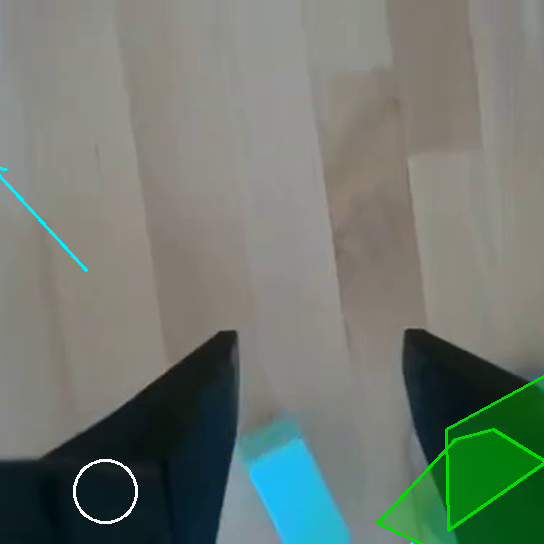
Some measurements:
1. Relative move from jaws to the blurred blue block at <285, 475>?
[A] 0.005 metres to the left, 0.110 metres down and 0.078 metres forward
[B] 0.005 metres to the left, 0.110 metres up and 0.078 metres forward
A
